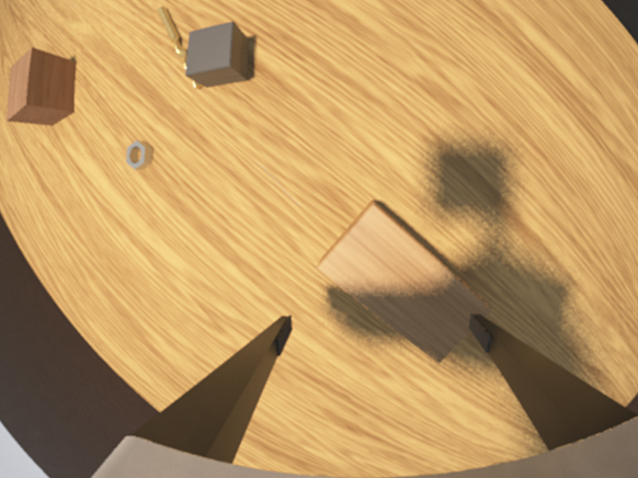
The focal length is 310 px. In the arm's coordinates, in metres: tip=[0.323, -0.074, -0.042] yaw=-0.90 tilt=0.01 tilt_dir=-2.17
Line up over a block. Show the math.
Block: pixel (402, 283)
Where the gripper would land: (378, 297)
Error right in the image ≈ 0.014 m
Error up in the image ≈ 0.008 m
Image right, in the arm's axes = (cos(yaw), sin(yaw)) = (cos(-0.90), sin(-0.90)) = (0.622, -0.783)
Image up, in the arm's axes = (-sin(yaw), cos(yaw)) = (0.783, 0.622)
Move = error right × image right + error up × image up = 0.014 × (0.622, -0.783) + 0.008 × (0.783, 0.622) = (0.015, -0.006) m
New position = tip + move = (0.323, -0.074) + (0.015, -0.006) = (0.338, -0.080) m
Distance to move = √(0.015² + (-0.006)²) = 0.016 m
Already lined up (within 0.02 m)? 0.016 < 0.02, so yes
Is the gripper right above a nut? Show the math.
Nut: pixel (134, 155)
Where the gripper would land: (378, 297)
Error right in the image ≈ -0.186 m
Error up in the image ≈ 0.094 m
Image right, in the arm's axes = (cos(yaw), sin(yaw)) = (cos(-0.90), sin(-0.90)) = (0.622, -0.783)
Image up, in the arm's axes = (-sin(yaw), cos(yaw)) = (0.783, 0.622)
Move = error right × image right + error up × image up = -0.186 × (0.622, -0.783) + 0.094 × (0.783, 0.622) = (-0.042, 0.204) m
New position = tip + move = (0.323, -0.074) + (-0.042, 0.204) = (0.281, 0.130) m
Distance to move = √((-0.042)² + 0.204²) = 0.208 m
Lined up (within 0.02 m)? 0.208 ≥ 0.02, so no
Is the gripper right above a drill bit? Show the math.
Drill bit: pixel (174, 37)
Where the gripper would land: (378, 297)
Error right in the image ≈ -0.152 m
Error up in the image ≈ 0.183 m
Image right, in the arm's axes = (cos(yaw), sin(yaw)) = (cos(-0.90), sin(-0.90)) = (0.622, -0.783)
Image up, in the arm's axes = (-sin(yaw), cos(yaw)) = (0.783, 0.622)
Move = error right × image right + error up × image up = -0.152 × (0.622, -0.783) + 0.183 × (0.783, 0.622) = (0.049, 0.233) m
New position = tip + move = (0.323, -0.074) + (0.049, 0.233) = (0.372, 0.159) m
Distance to move = √(0.049² + 0.233²) = 0.238 m
Lined up (within 0.02 m)? 0.238 ≥ 0.02, so no
